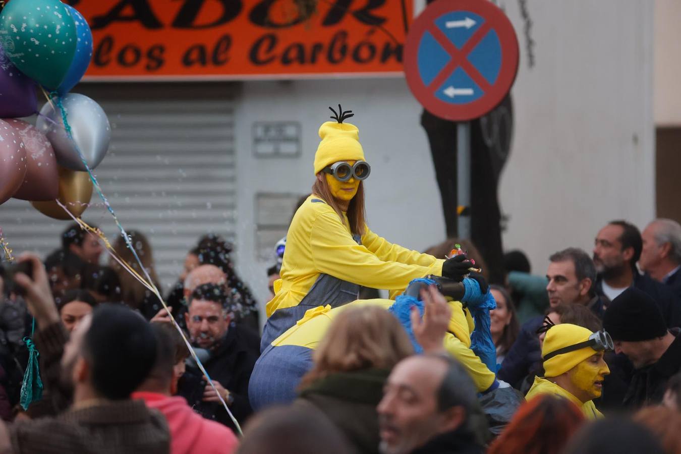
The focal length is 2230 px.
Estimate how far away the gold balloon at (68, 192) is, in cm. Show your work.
Opposite edges: (86, 172), (48, 217)
True span ≈ 31.4 cm
Span in the image = √((86 - 48)² + (217 - 172)²) = 59 px
Depth = focal length · true span / span in the image = 2230 · 31.4 / 59 = 1186.8 cm
